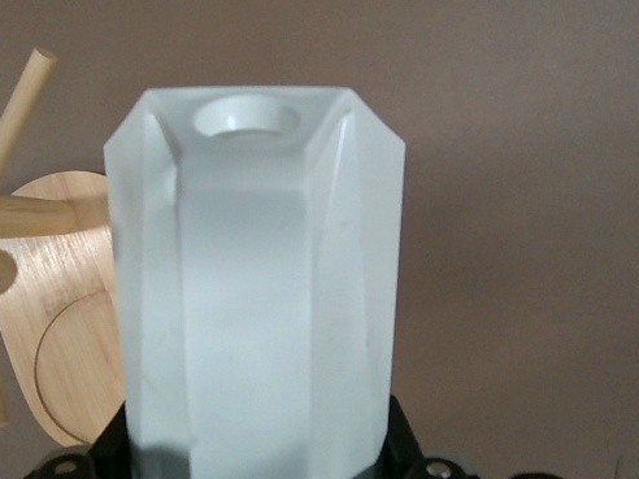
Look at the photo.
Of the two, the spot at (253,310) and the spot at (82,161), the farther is the spot at (82,161).
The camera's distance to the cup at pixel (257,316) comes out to 88 millimetres.
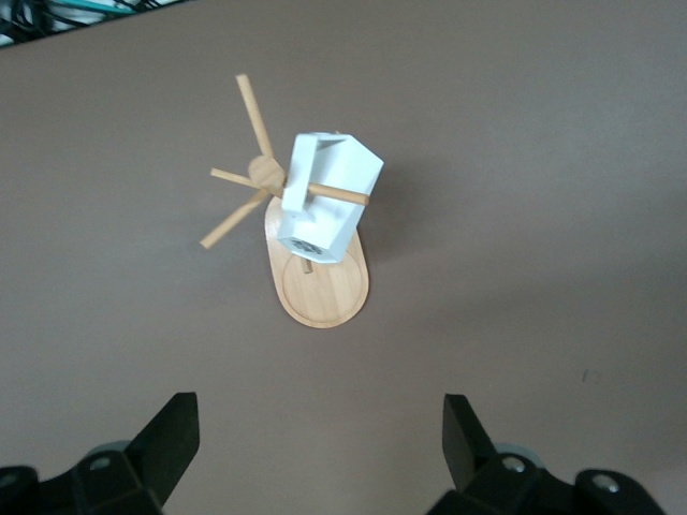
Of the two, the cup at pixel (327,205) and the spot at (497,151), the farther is the spot at (497,151).
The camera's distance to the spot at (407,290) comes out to 627 millimetres.
